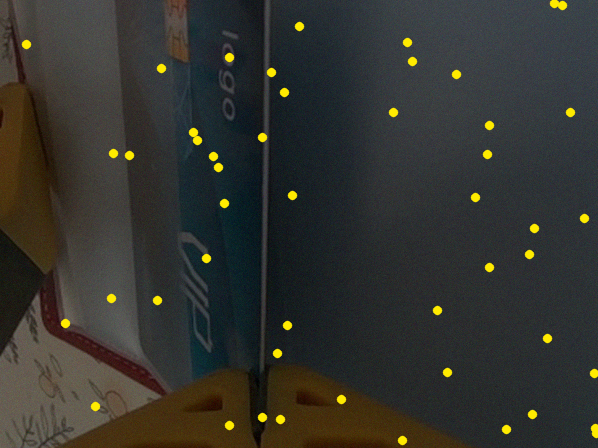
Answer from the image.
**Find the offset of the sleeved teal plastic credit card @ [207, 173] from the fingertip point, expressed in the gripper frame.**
Roughly 0.8 centimetres to the left, 2.9 centimetres up and 1.8 centimetres forward.

